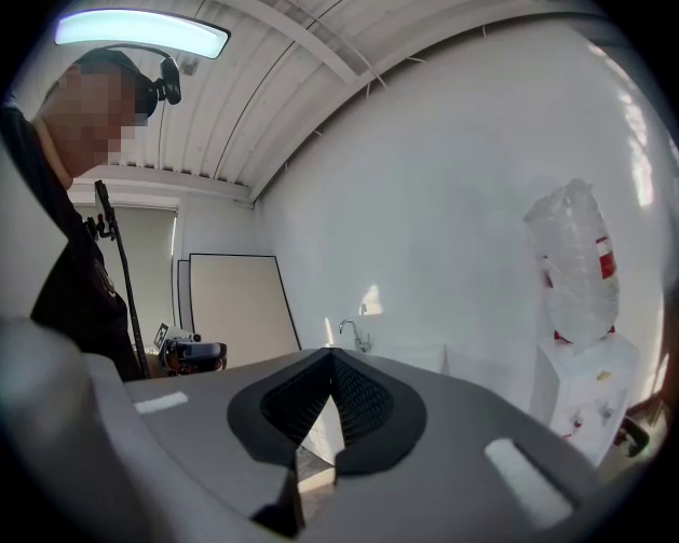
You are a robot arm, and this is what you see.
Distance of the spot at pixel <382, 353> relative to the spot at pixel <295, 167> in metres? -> About 1.96 m
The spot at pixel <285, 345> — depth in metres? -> About 1.47 m
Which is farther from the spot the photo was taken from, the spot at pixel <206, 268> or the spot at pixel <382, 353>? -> The spot at pixel <206, 268>
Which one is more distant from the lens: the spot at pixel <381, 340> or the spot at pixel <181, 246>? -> The spot at pixel <181, 246>
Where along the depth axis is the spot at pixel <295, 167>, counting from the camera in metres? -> About 1.59 m
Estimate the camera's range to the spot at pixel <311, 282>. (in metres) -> About 1.43 m
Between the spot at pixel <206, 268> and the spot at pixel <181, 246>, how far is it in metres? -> About 0.60 m
